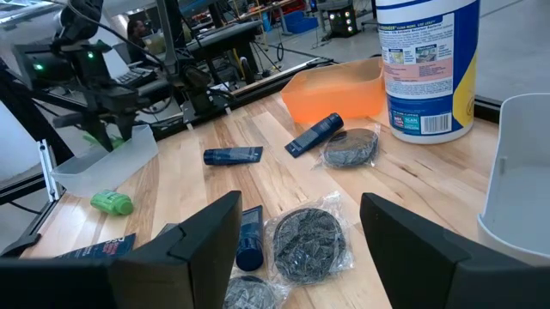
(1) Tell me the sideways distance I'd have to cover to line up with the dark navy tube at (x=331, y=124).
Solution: Right: 8.1 cm.
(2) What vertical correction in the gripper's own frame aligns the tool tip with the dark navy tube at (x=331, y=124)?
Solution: Down: 5.7 cm.
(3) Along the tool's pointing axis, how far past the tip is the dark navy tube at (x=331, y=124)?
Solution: 35.8 cm.
